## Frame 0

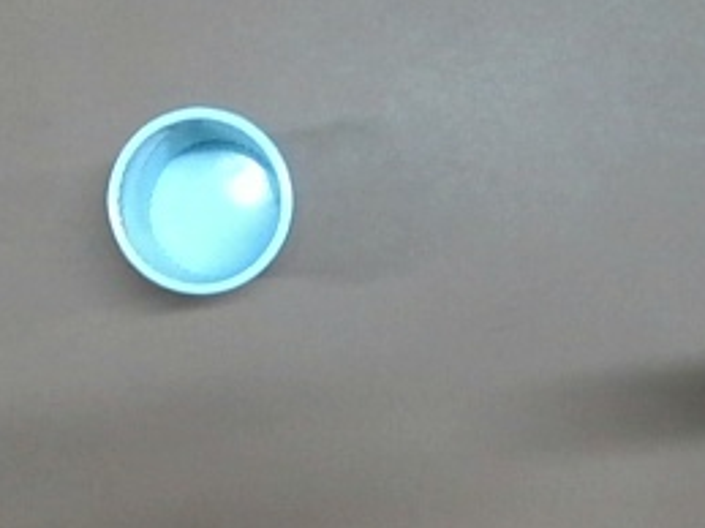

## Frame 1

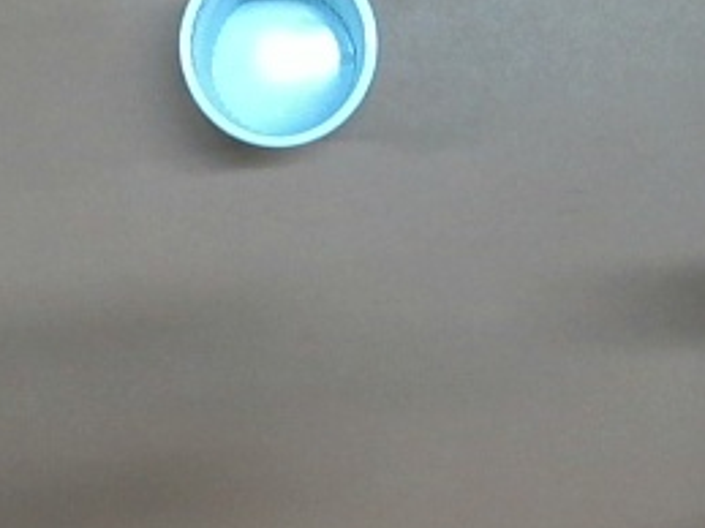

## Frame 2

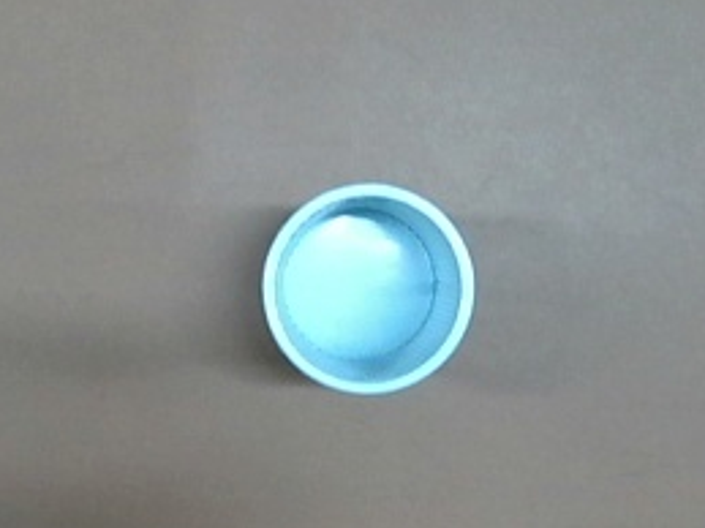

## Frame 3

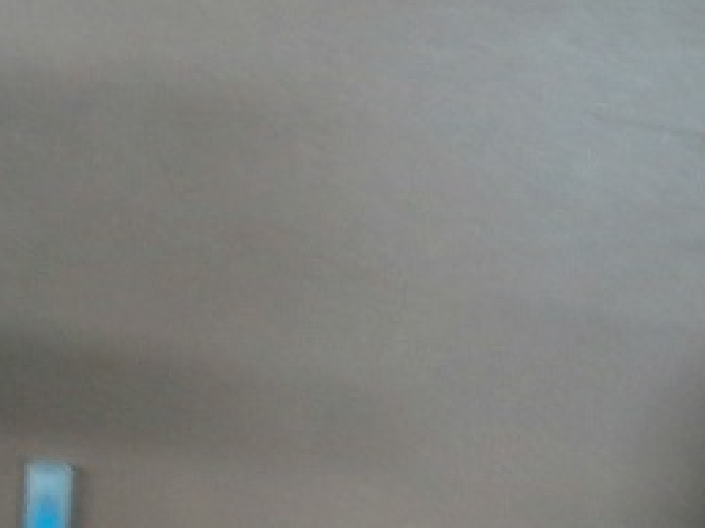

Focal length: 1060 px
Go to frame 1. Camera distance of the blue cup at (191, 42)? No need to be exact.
Roughly 50 centimetres.

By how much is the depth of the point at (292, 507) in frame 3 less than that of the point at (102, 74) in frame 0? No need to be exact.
24 centimetres.

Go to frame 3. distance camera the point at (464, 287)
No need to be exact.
Roughly 36 centimetres.

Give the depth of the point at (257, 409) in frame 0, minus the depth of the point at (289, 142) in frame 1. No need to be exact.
12 centimetres.

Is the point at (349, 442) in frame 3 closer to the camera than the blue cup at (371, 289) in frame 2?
Yes.

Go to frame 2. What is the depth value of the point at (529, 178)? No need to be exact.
Roughly 55 centimetres.

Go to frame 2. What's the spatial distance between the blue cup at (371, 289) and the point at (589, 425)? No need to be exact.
Roughly 14 centimetres.

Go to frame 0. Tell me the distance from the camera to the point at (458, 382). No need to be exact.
Roughly 62 centimetres.

